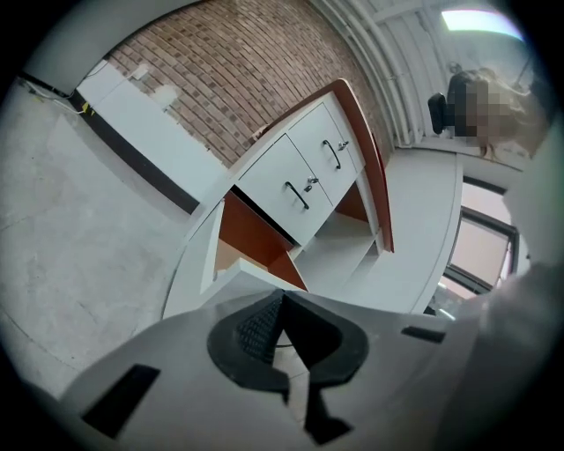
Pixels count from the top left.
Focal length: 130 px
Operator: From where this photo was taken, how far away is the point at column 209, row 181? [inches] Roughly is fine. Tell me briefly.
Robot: About 28 inches from the camera.
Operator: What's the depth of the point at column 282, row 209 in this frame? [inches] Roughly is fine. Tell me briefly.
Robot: 15 inches.
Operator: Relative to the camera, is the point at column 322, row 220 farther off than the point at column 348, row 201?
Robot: no
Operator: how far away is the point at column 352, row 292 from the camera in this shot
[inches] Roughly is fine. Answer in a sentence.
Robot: That's 41 inches.
